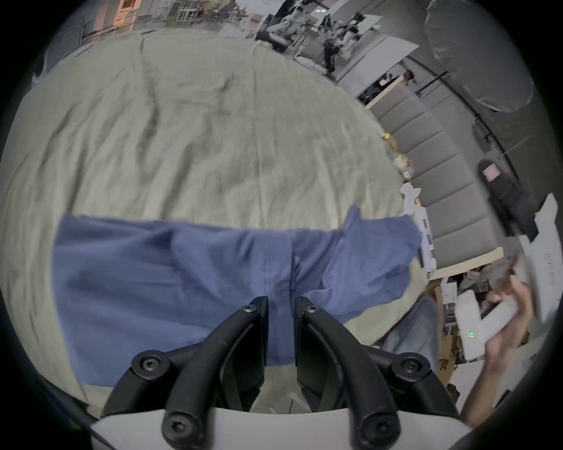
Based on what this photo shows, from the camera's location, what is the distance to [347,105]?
2.012 ft

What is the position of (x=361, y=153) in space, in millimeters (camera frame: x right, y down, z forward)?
(235, -212, 426)

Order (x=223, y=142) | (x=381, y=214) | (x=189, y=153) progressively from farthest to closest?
(x=381, y=214) → (x=223, y=142) → (x=189, y=153)

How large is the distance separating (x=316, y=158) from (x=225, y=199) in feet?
0.620

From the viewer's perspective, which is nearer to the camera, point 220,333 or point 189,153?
point 220,333

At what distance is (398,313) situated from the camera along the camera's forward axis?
0.865 feet

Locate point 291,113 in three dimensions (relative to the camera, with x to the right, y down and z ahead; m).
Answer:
(0.021, -0.236, 0.302)

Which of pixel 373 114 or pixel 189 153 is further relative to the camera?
pixel 373 114

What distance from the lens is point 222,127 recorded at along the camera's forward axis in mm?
194

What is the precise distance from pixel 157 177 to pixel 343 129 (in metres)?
0.489

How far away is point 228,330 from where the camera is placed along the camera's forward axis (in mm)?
67

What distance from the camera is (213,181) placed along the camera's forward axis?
0.541 feet

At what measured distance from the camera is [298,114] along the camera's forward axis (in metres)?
0.316

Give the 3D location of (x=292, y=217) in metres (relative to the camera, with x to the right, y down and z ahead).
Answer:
(0.013, -0.010, 0.207)

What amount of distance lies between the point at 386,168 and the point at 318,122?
35.5cm

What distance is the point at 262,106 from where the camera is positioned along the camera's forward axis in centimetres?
25.9

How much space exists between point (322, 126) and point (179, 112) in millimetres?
317

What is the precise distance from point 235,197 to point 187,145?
0.088 meters

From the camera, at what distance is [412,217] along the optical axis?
0.513m

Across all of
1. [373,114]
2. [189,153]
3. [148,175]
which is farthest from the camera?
[373,114]

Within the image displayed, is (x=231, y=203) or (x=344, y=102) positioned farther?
(x=344, y=102)

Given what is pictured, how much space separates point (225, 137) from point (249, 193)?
0.289 ft

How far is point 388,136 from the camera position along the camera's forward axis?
71.1 centimetres
